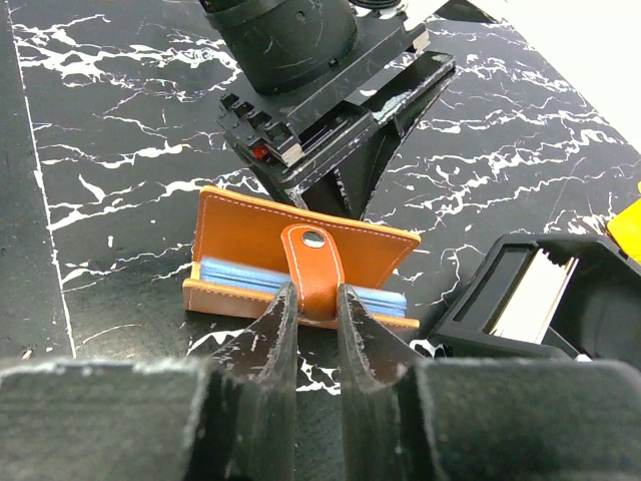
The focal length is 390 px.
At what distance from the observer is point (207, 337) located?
0.209 m

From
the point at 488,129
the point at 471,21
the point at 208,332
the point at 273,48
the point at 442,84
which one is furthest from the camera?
the point at 471,21

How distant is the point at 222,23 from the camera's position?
0.506 feet

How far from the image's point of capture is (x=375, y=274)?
19.7 centimetres

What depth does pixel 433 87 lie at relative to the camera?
0.179m

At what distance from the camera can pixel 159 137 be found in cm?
27.2

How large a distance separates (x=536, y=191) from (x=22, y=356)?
434 millimetres

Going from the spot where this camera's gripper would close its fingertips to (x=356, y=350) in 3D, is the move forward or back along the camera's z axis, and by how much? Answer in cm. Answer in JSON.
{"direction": "back", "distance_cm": 6.3}

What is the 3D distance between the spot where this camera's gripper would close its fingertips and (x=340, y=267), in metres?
0.014

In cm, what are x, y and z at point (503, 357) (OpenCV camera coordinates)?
(9.1, 5.7, 19.8)

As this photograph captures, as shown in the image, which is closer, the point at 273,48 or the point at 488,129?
the point at 273,48

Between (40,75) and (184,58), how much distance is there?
10.7 centimetres

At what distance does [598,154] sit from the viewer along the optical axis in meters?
0.502

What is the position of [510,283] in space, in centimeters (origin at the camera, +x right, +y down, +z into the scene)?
(11.7, 2.4, 24.6)

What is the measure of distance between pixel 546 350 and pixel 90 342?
219 millimetres

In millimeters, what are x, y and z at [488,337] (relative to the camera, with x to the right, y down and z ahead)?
(86, 48, 205)

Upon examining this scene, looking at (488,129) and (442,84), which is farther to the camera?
(488,129)

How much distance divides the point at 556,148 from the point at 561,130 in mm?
54

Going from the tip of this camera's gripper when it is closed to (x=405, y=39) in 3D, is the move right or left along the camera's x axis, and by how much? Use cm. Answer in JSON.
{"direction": "right", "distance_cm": 3.7}

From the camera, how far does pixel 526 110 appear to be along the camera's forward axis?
0.501m

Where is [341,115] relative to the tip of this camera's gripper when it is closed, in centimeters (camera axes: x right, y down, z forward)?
(0.9, -7.7, 2.5)

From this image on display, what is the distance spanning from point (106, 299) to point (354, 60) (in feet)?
0.552

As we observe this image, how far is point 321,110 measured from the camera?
16.4cm

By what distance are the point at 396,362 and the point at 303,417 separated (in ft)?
0.477

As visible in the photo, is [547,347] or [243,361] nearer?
[243,361]

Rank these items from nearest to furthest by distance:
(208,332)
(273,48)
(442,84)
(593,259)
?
1. (273,48)
2. (442,84)
3. (208,332)
4. (593,259)

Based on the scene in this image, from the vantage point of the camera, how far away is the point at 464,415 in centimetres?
3.2
